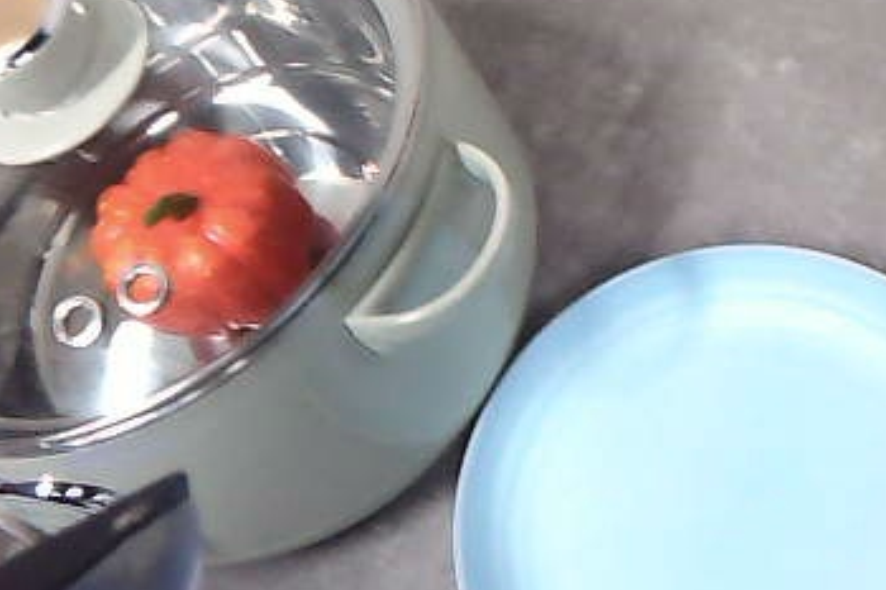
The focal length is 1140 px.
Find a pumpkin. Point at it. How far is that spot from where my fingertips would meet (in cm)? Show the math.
Where the fingertips would meet: pixel (561, 503), depth ≈ 13.4 cm
Pumpkin: pixel (201, 229), depth ≈ 40.7 cm
Ahead = object depth - fingertip depth = 40.7 - 13.4 = 27.3 cm
Right of the fingertips ≈ -12.9 cm
Down from the fingertips ≈ -4.5 cm
Distance = √(ahead² + right² + down²) = √(27.3² + (-12.9)² + (-4.5)²) = 30.5 cm
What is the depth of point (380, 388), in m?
0.38
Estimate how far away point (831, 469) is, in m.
0.40
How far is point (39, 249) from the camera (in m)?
0.47
